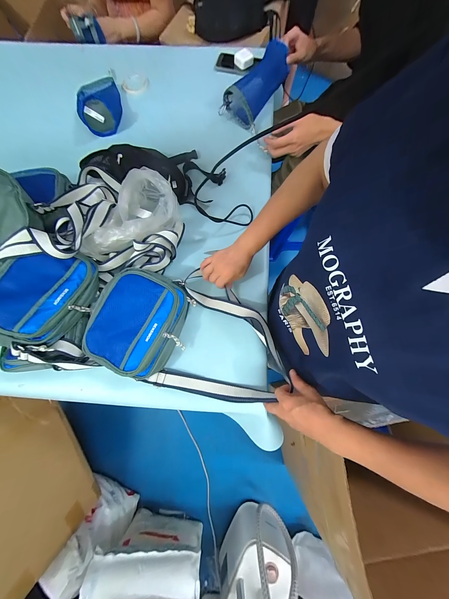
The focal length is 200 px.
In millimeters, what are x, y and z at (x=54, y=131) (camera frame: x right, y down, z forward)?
(-654, -648, 774)

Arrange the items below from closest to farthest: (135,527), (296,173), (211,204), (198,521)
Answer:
(296,173) → (211,204) → (135,527) → (198,521)

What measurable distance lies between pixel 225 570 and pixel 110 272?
128.1 cm

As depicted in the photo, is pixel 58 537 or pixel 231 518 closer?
pixel 58 537

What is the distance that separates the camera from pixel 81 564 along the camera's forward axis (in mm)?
675

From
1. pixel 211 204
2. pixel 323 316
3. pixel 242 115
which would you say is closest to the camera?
pixel 323 316

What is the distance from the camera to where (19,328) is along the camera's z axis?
38.2 cm

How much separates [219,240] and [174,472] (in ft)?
4.008

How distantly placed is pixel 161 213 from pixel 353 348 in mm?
452

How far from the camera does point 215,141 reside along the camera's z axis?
0.614m

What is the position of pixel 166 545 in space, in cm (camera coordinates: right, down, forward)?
(-22.0, 92.3, 75.5)

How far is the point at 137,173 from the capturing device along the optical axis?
444mm

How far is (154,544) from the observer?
2.450 feet

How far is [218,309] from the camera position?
47.8cm

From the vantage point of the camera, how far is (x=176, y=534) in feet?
2.713

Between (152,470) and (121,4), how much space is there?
2.034 metres

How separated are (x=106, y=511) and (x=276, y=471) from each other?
776 mm

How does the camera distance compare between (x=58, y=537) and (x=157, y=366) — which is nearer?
(x=157, y=366)

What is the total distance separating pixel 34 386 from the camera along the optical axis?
17.68 inches

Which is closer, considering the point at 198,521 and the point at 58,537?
the point at 58,537

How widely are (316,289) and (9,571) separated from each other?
128.1 centimetres

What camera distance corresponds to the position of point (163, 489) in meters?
1.006

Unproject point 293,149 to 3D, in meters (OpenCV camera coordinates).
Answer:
(0.190, -0.415, 0.555)
